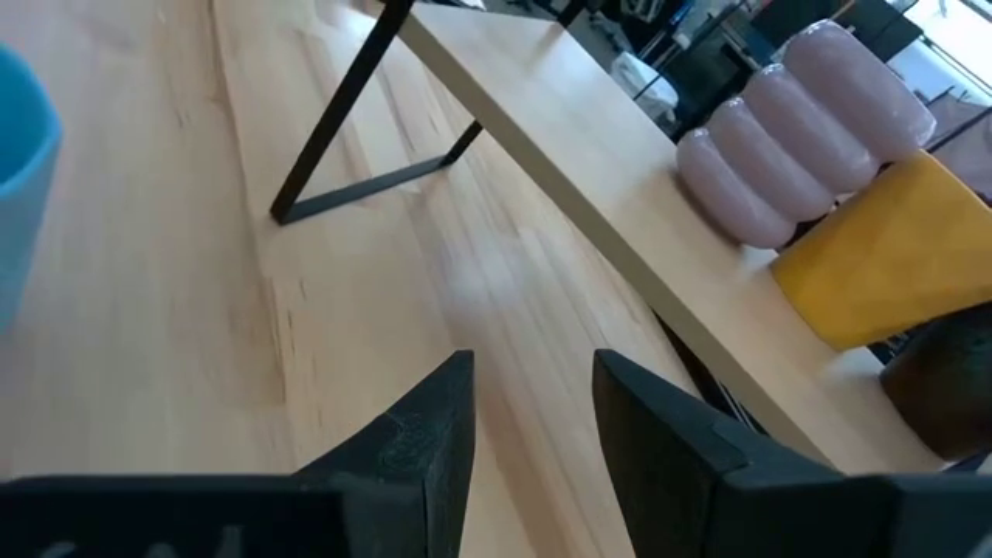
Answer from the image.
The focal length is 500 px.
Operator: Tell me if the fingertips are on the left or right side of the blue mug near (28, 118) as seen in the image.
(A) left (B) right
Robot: B
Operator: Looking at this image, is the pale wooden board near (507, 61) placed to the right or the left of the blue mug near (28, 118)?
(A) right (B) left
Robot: A
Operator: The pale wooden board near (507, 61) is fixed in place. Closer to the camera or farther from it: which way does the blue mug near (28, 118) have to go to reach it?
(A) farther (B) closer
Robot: A
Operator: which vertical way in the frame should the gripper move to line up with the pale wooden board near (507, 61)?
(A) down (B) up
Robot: B
